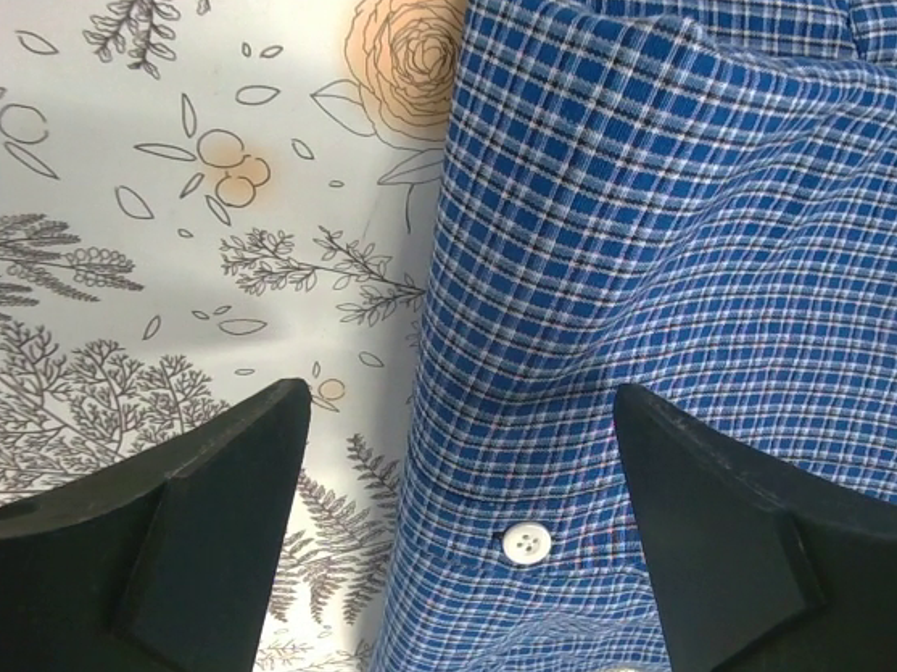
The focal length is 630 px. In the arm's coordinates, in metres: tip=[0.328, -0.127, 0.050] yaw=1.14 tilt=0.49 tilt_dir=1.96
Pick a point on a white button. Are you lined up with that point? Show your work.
White button: at (525, 543)
Where the gripper would land: (457, 391)
Gap right in the picture ~ 0.014 m
Gap up in the picture ~ -0.042 m
Picture right, in the arm's axes = (cos(yaw), sin(yaw)) = (cos(1.14), sin(1.14)) = (0.418, 0.909)
Picture up, in the arm's axes = (-sin(yaw), cos(yaw)) = (-0.909, 0.418)
Move = gap right * picture right + gap up * picture up = 0.014 * (0.418, 0.909) + (-0.042) * (-0.909, 0.418) = (0.044, -0.005) m
New position = tip + move = (0.328, -0.127) + (0.044, -0.005) = (0.372, -0.132) m
Distance to move = sqrt(0.044**2 + (-0.005)**2) = 0.044 m
Lined up (within 0.02 m)? 0.044 >= 0.02, so no
